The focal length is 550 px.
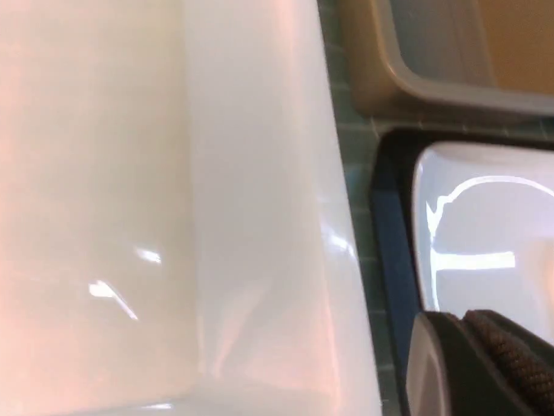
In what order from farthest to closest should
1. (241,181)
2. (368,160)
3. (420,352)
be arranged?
1. (368,160)
2. (241,181)
3. (420,352)

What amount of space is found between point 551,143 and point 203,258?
0.353 metres

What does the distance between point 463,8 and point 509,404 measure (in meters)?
0.539

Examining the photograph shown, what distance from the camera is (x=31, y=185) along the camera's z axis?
0.334 metres

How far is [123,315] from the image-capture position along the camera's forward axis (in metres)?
0.328

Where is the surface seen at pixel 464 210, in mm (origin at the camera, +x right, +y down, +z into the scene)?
(152, 2, 456)

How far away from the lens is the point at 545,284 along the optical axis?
0.469 m

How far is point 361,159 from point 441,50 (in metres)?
0.157

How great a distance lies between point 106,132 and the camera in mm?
366

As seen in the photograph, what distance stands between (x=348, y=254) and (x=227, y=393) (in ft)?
0.406

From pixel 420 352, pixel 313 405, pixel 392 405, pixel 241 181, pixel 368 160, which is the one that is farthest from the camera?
pixel 368 160

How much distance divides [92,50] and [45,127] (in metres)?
0.071

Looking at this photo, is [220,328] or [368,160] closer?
[220,328]

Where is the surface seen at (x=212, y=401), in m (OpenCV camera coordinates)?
(-0.039, 0.115, 0.323)

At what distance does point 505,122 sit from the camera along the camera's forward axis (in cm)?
48.3

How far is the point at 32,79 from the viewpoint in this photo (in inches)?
14.17

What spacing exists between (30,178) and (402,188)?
10.51 inches

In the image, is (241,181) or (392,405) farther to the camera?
(392,405)

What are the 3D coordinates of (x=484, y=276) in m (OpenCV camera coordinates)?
(0.164, 0.055, 0.445)

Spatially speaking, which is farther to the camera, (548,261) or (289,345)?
(548,261)

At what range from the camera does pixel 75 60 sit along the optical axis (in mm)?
377

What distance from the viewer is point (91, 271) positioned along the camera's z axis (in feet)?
1.080

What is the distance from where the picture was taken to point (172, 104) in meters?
0.393
